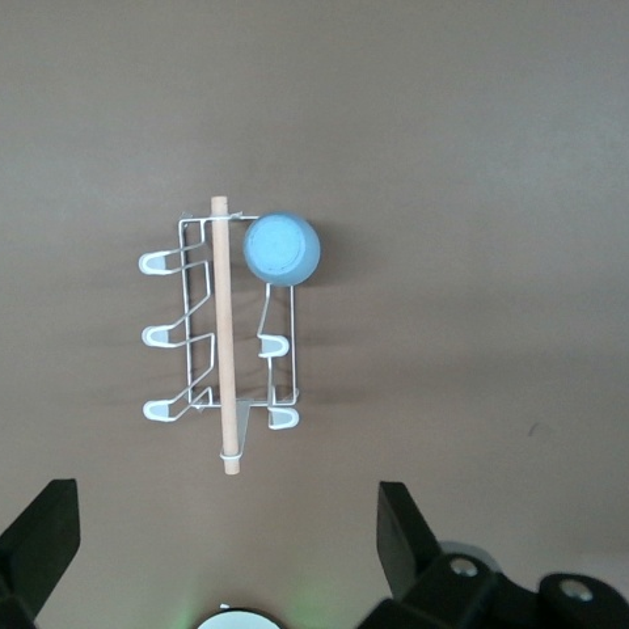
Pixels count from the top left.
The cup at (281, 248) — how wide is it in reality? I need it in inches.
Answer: Approximately 3 inches
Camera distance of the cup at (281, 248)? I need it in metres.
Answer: Approximately 0.45 metres
